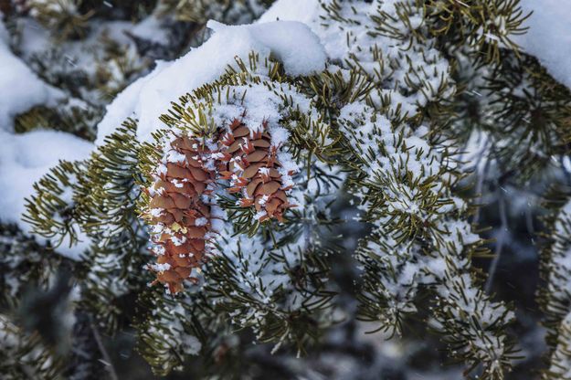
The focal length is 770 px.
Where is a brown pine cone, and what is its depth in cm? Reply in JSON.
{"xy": [181, 213], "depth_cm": 33.8}
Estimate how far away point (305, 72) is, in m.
0.369
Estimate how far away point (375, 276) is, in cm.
41.1
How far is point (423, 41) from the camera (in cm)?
40.3
